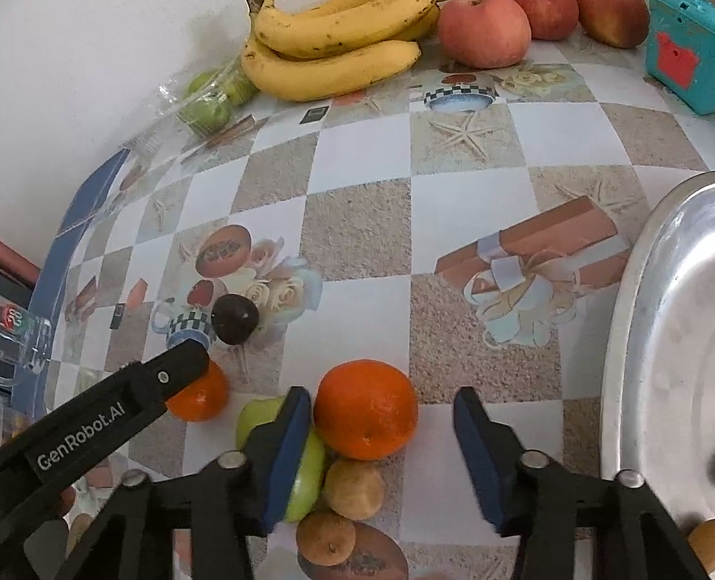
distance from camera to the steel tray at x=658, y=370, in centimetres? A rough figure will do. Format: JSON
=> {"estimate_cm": 10}
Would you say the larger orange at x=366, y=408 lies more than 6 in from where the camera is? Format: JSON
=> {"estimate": false}
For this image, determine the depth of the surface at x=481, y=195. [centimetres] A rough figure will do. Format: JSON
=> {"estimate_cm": 16}
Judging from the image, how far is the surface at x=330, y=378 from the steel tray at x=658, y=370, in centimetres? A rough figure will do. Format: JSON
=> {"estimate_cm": 14}
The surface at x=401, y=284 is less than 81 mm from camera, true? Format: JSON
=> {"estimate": false}
